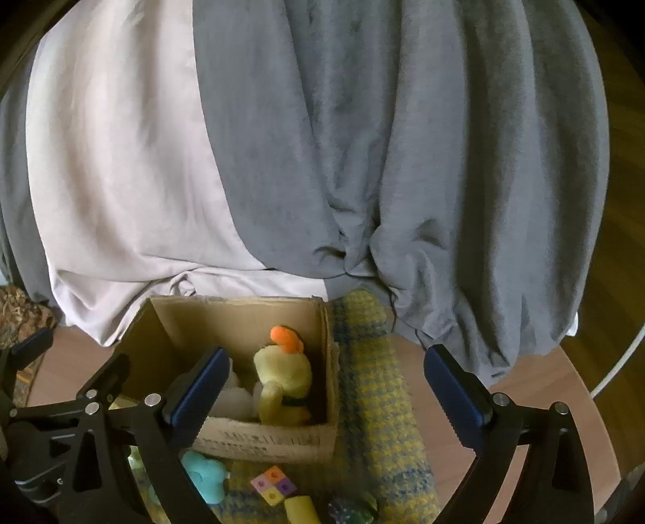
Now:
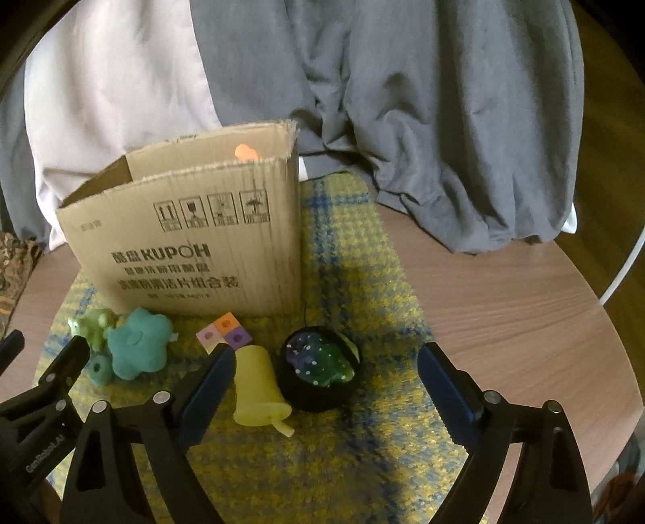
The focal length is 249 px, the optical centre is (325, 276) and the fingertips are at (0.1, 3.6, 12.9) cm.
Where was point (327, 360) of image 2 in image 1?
[358, 516]
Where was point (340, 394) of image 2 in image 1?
out of view
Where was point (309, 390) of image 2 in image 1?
out of view
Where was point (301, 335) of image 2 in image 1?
[340, 500]
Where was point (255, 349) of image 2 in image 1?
[301, 498]
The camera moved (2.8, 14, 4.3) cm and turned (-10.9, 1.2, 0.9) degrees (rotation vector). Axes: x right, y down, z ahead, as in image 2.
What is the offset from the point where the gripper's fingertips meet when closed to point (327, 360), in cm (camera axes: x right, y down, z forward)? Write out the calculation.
In image 1: (358, 516)
Lens distortion: too large to triangulate
Estimated depth ≈ 14.5 cm
Right of the camera = (x − centre x) × depth / focal length = (327 − 325) × 14.5 / 249 = 0.1 cm
Down from the camera = (y − centre y) × depth / focal length = (360 − 276) × 14.5 / 249 = 4.9 cm
From the fingertips = (right, down, depth) − fingertips = (0.1, 4.9, 14.5) − (0.1, 3.6, 12.9) = (0.0, 1.3, 1.6) cm
If I closed now, would that point be between the fingertips? maybe
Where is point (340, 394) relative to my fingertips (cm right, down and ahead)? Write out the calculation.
In image 1: out of view, so can't triangulate
Estimated depth ≈ 14.3 cm
Right of the camera ≈ 0.9 cm
Down from the camera ≈ 7.3 cm
From the fingertips = (right, down, depth) − fingertips = (0.9, 7.3, 14.3) − (0.1, 3.6, 12.9) = (0.8, 3.7, 1.4) cm
If I closed now, would that point be between the fingertips? no
